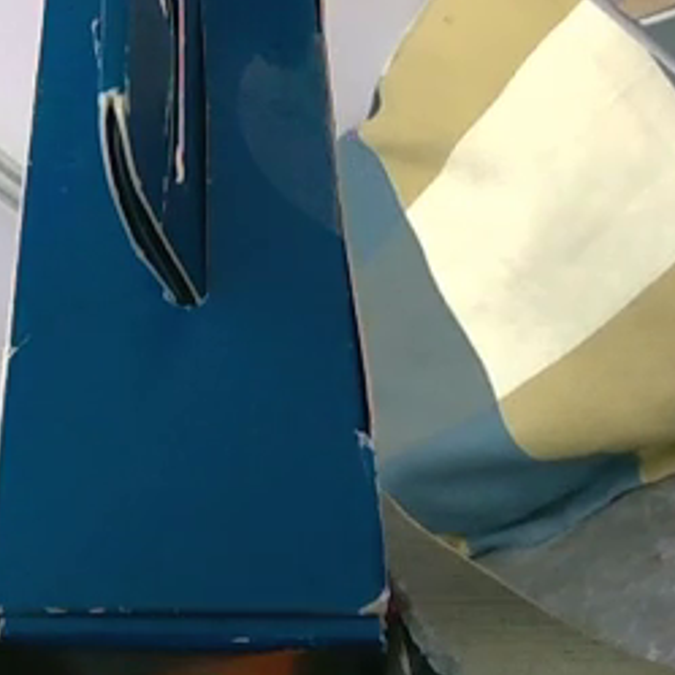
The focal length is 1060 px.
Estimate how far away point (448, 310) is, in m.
0.66
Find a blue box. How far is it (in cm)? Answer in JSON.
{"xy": [185, 516], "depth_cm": 8.9}
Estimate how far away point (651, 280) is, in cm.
54.0
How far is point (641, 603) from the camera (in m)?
0.57
